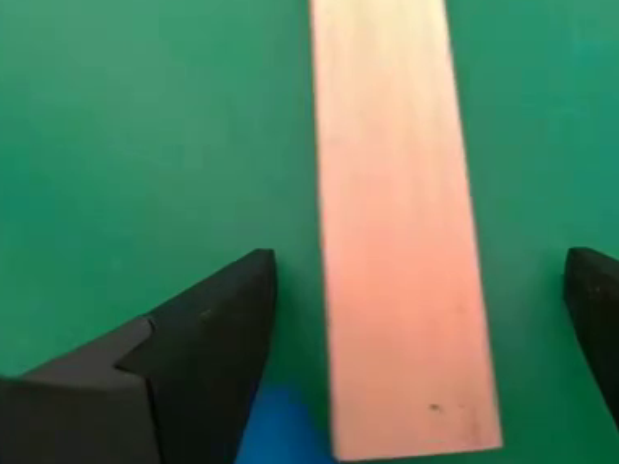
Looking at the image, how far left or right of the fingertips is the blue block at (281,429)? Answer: left by 2.7 centimetres
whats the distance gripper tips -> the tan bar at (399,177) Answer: 2.6 centimetres
